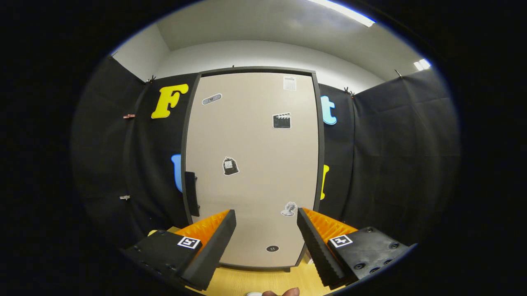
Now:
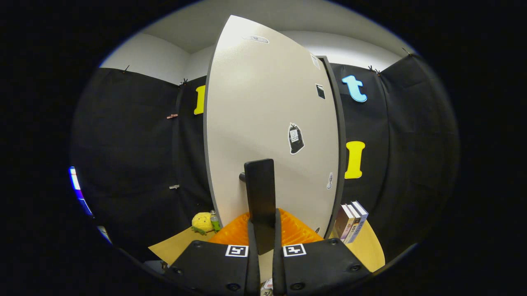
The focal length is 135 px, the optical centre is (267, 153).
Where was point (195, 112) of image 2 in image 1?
[152, 115]
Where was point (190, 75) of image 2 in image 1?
[161, 74]
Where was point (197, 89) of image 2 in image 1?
[161, 89]
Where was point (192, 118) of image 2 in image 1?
[148, 122]
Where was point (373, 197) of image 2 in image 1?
hidden
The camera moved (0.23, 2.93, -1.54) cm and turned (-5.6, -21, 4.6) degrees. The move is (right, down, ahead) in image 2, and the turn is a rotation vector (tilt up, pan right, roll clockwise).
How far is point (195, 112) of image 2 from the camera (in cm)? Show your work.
Same point in image 1: (152, 115)
Lens distortion: too large to triangulate
Depth by eye ≈ 91.6 cm
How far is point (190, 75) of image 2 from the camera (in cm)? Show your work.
Same point in image 1: (161, 74)
Lens distortion: too large to triangulate
Depth by eye ≈ 96.3 cm
